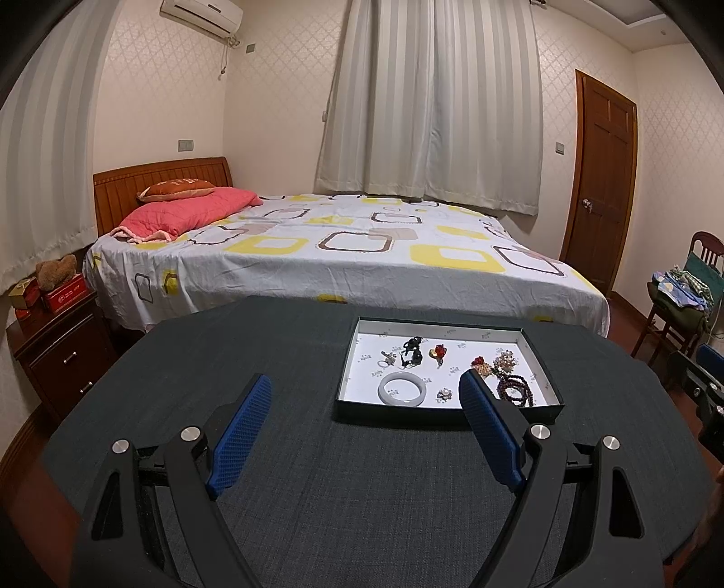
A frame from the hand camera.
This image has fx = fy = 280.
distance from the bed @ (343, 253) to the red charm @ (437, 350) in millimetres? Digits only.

407

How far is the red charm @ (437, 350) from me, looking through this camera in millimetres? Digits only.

465

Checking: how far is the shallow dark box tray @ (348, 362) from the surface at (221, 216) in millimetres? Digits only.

1224

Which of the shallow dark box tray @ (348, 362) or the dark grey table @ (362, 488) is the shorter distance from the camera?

dark grey table

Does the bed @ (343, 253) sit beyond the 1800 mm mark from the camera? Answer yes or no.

No.

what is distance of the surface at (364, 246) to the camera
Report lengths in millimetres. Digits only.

821

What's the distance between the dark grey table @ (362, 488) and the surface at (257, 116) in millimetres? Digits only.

2408

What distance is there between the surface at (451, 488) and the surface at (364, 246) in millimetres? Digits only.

691

